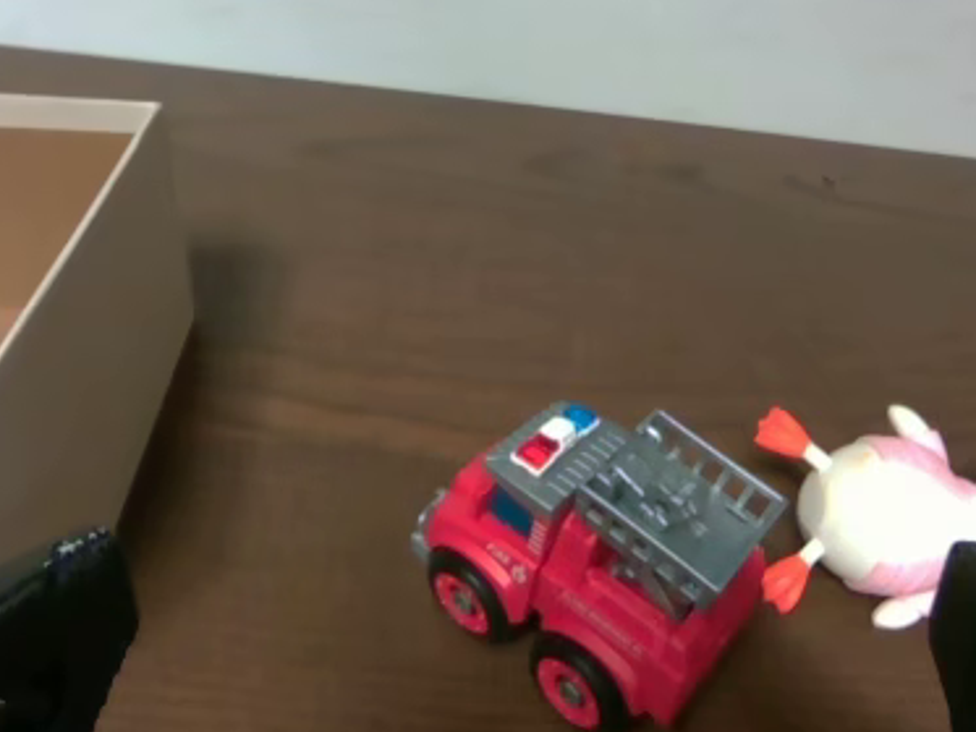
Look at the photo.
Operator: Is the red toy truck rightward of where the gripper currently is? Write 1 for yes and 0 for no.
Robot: 1
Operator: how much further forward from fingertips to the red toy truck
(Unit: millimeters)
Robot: about 106 mm
